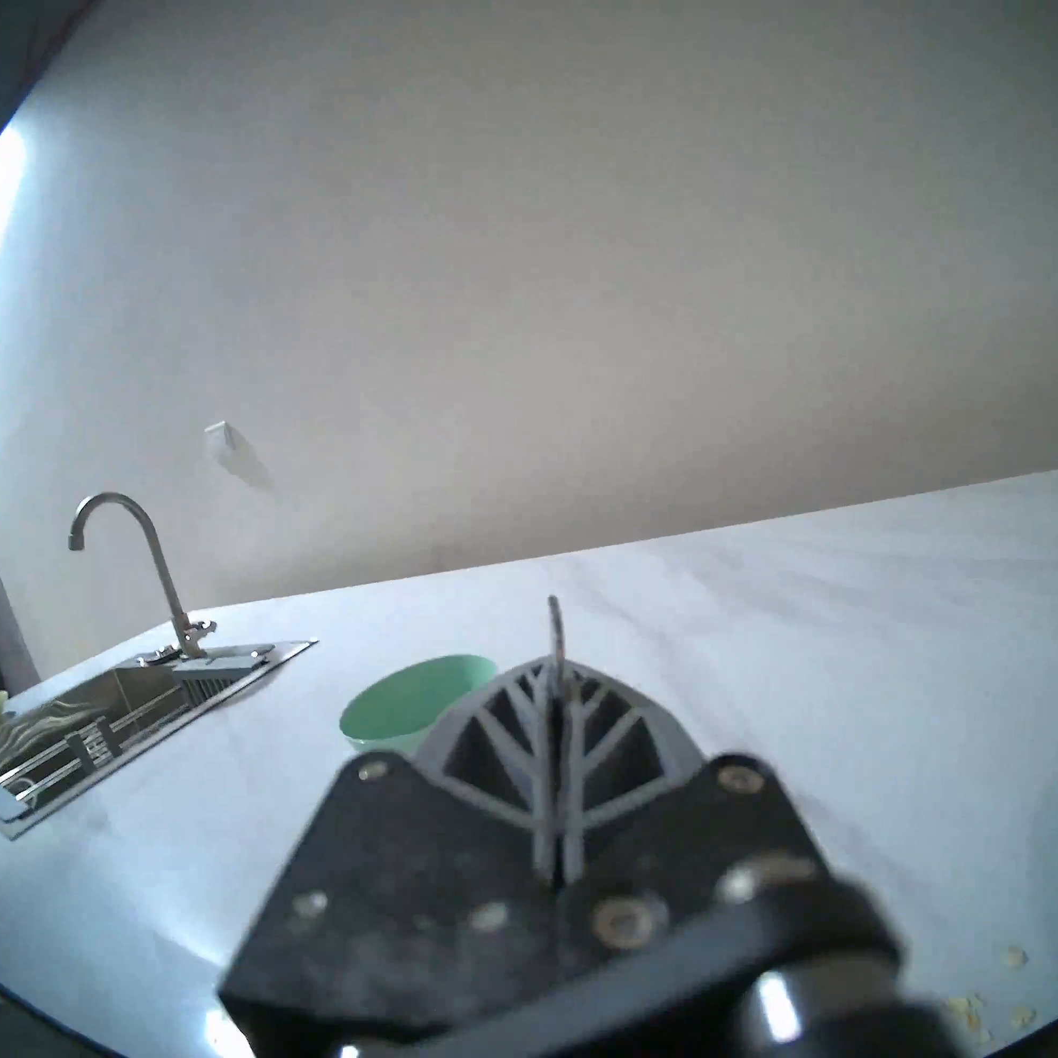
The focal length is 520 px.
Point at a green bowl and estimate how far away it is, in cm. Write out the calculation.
Location: (401, 707)
Edges: (353, 743), (466, 654)
Apparent size = √((466 - 353)² + (743 - 654)²) = 144 px
Real size ≈ 10.4 cm
Distance = focal length × real size / apparent size = 520 × 10.4 / 144 = 37.6 cm
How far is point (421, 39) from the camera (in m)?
0.794
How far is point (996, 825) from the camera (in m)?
0.185
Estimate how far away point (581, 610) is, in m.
0.572
